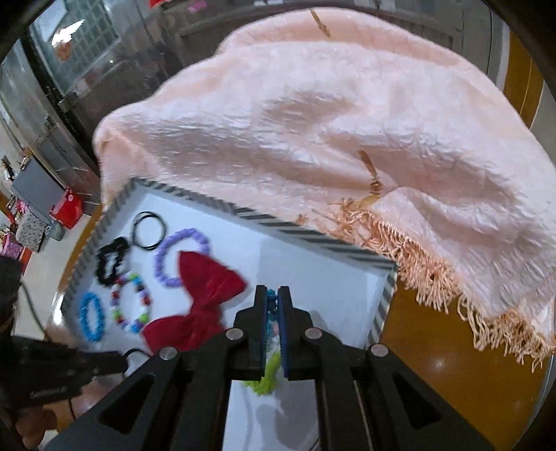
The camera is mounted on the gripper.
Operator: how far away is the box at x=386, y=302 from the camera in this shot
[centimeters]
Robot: 13.0cm
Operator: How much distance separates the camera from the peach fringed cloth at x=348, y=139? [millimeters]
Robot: 170mm
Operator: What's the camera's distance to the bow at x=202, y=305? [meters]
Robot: 0.163m
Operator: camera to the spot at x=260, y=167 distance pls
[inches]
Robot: 8.4in
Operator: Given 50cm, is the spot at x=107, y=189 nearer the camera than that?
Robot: yep
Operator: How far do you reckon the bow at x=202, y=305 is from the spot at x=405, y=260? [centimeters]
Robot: 18.7cm
